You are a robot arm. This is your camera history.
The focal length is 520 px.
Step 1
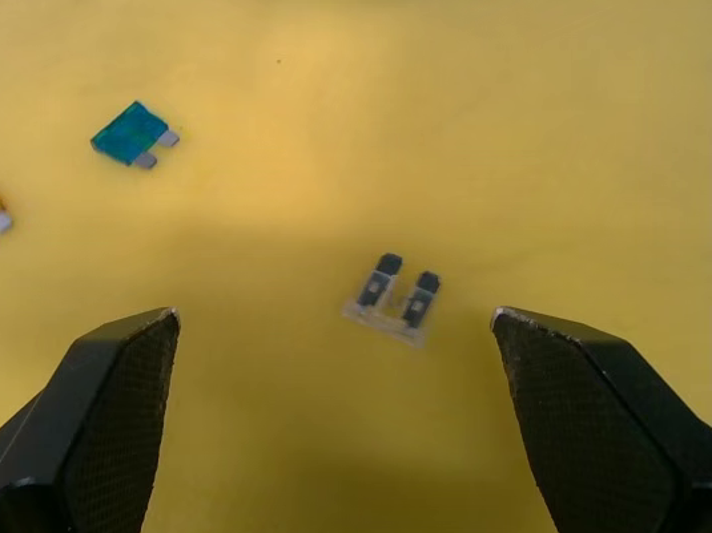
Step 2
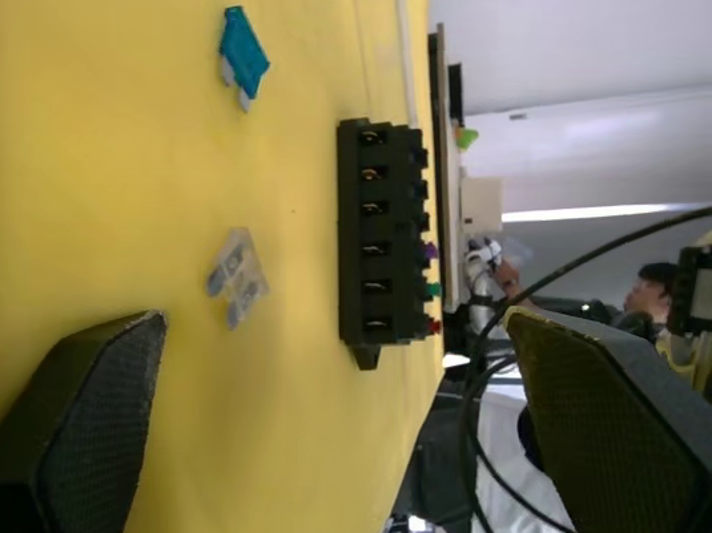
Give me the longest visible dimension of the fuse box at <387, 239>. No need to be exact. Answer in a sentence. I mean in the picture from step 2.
That's around 0.09 metres.
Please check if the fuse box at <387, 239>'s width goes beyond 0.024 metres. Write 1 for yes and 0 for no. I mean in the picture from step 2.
1
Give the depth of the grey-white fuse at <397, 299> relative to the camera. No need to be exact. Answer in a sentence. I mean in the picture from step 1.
The grey-white fuse at <397, 299> sits about 0.11 metres away.
